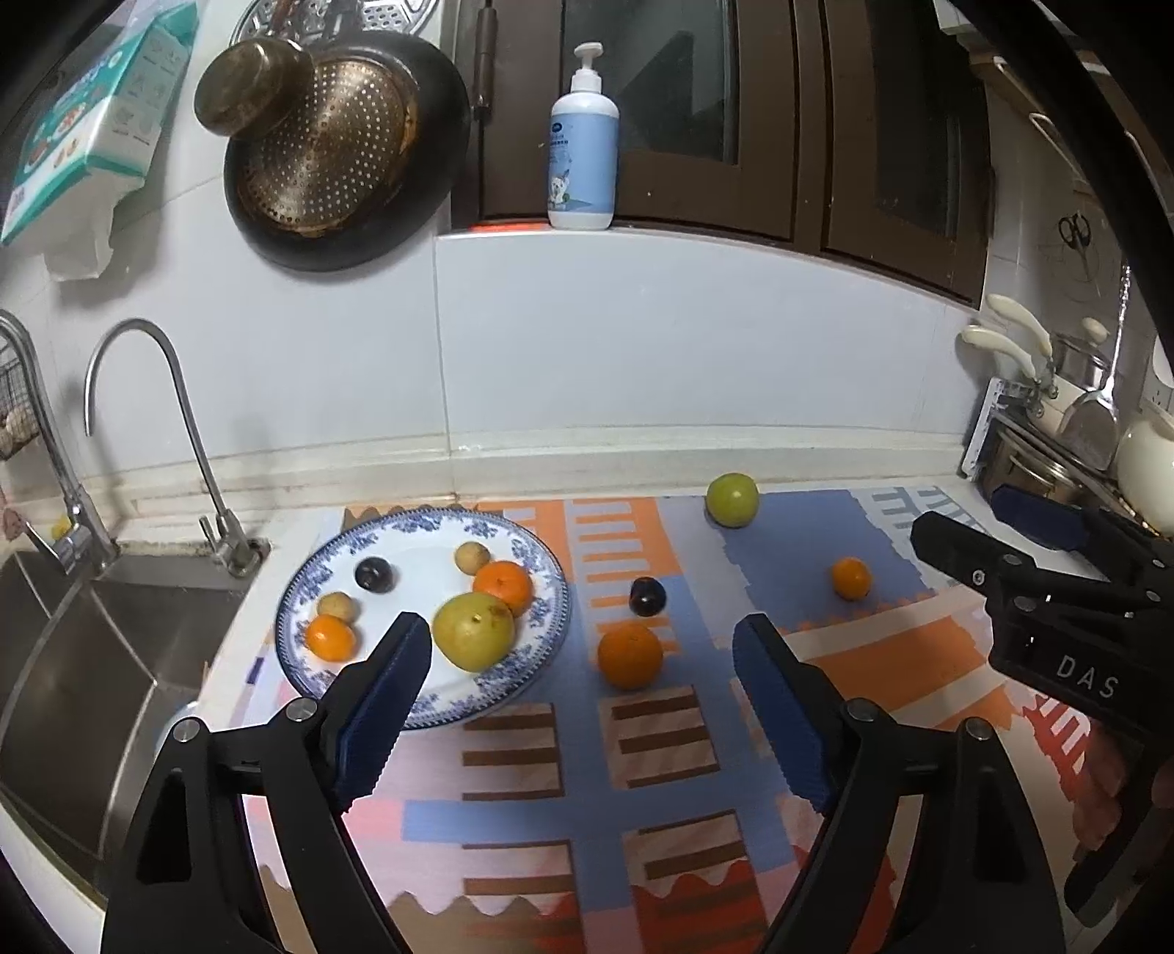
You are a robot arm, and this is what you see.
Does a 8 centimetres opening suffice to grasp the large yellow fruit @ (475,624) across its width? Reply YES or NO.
YES

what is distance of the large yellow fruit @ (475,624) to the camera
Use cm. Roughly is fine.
Its depth is about 24 centimetres.

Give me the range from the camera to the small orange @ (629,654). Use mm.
I'd estimate 248 millimetres.

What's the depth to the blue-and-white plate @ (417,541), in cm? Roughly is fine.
The depth is 36 centimetres.

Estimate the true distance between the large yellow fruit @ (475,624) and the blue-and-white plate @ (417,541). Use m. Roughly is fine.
My estimate is 0.15 metres.

